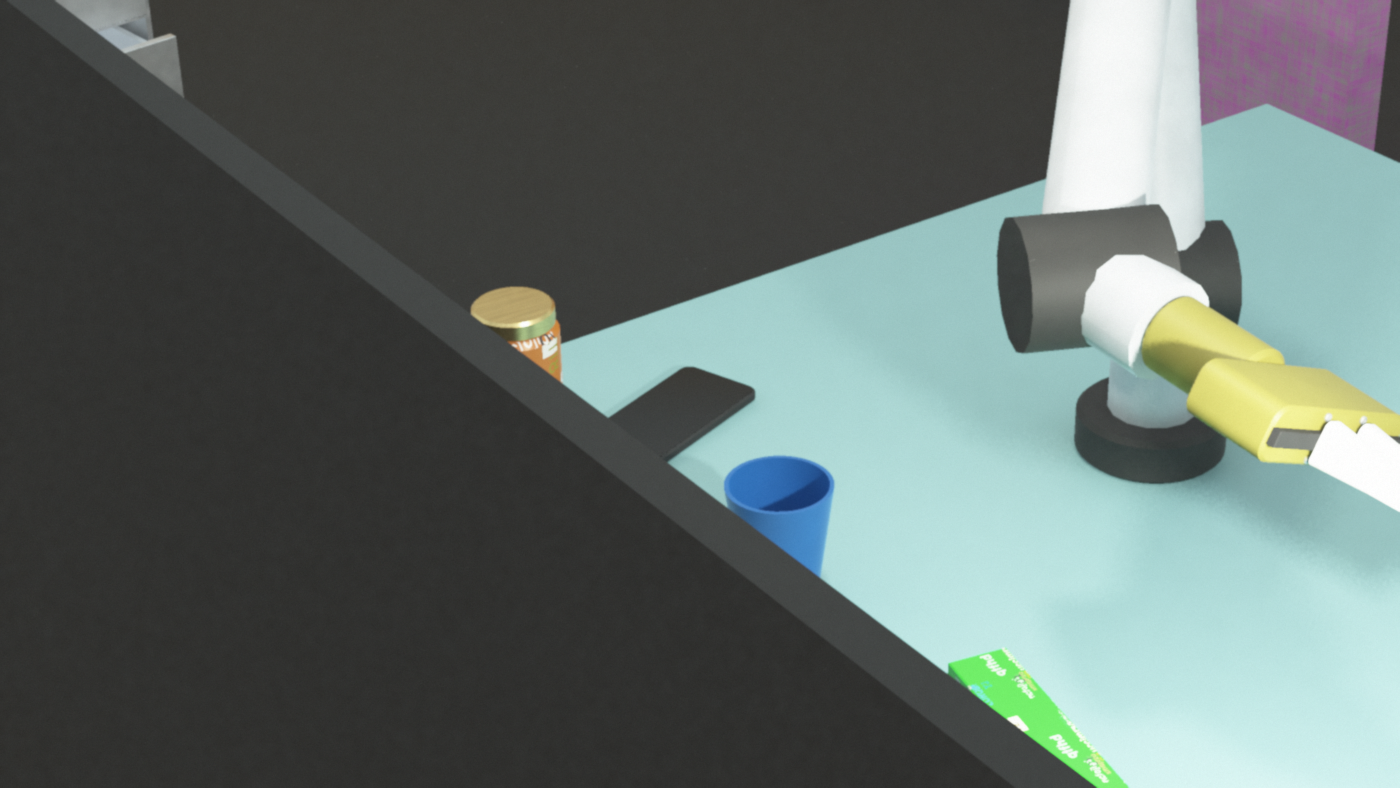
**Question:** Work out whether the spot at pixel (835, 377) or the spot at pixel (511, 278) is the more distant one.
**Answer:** The spot at pixel (511, 278)

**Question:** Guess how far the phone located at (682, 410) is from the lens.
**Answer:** 1.98 metres

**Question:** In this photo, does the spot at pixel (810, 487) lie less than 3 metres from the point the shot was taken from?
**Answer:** Yep

